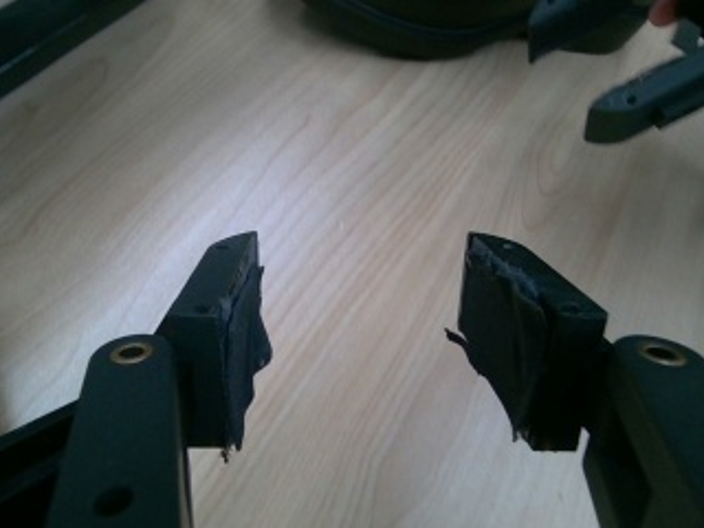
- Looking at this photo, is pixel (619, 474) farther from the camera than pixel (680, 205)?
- no
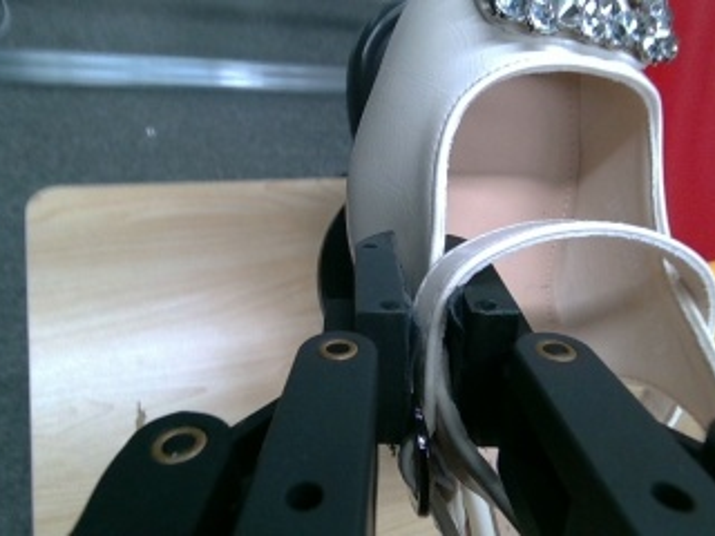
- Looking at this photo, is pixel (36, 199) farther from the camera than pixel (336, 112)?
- no
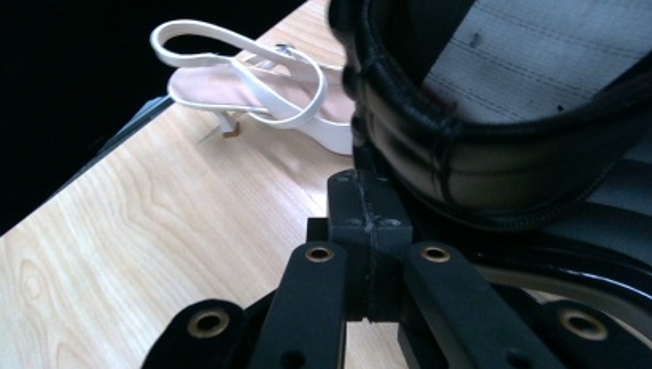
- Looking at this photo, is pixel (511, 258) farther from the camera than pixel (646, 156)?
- no
